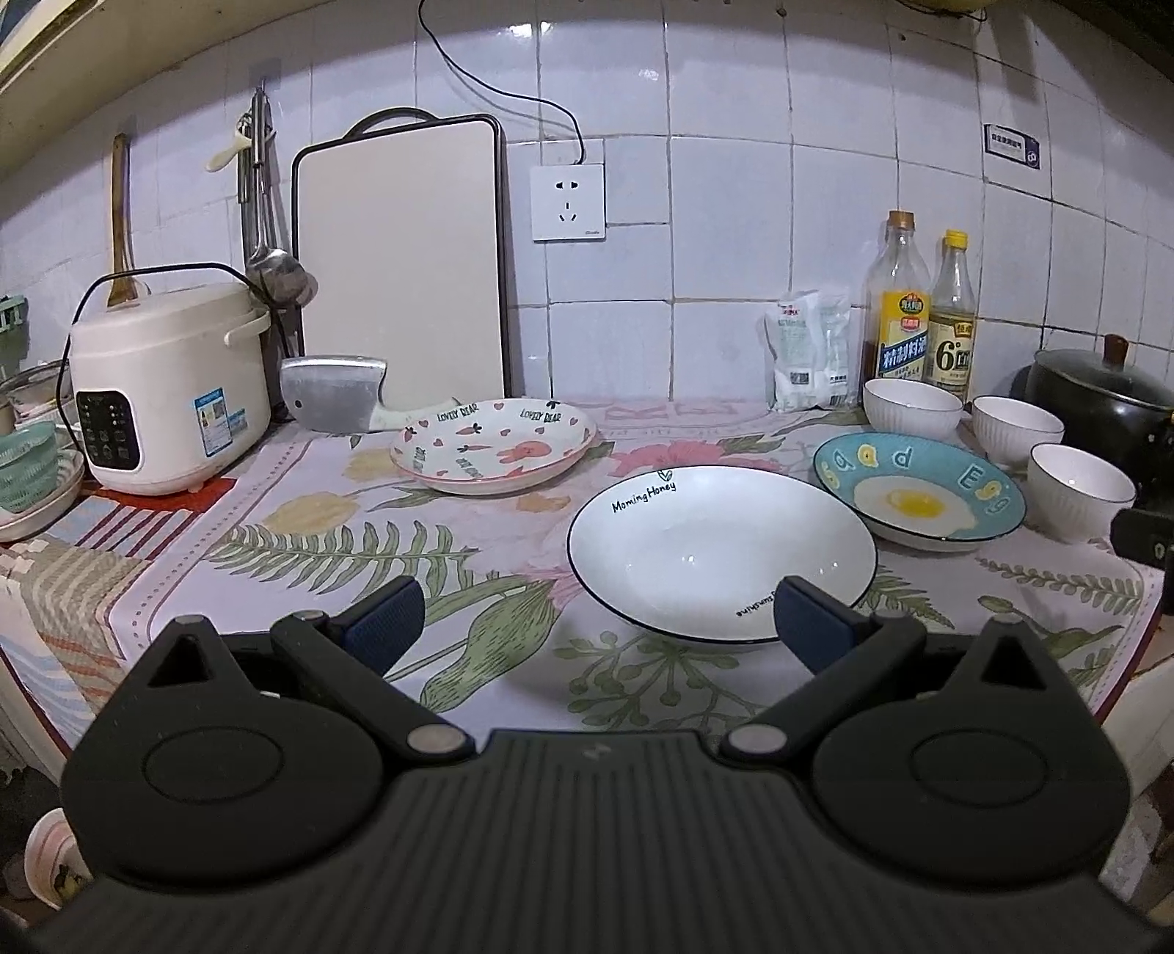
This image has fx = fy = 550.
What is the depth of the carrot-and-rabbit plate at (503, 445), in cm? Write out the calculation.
Actual size: about 19.4 cm
Opposite edges: (394, 459), (595, 434)
Size in the image = sqrt((595 - 394)^2 + (459 - 434)^2) = 203 px
Distance = focal length * actual size / size in the image = 550 * 19.4 / 203 = 52.6 cm
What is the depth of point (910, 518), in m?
0.395
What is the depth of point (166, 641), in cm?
7.2
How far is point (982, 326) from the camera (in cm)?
63.6
